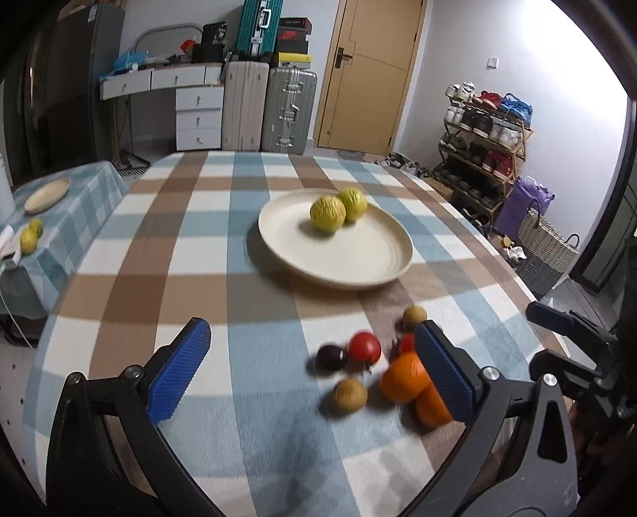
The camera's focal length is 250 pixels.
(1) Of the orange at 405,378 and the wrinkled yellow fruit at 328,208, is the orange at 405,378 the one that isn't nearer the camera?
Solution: no
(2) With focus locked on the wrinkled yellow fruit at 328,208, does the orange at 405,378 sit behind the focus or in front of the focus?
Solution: in front of the focus
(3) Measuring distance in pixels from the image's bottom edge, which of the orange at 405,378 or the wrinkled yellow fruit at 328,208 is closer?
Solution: the orange
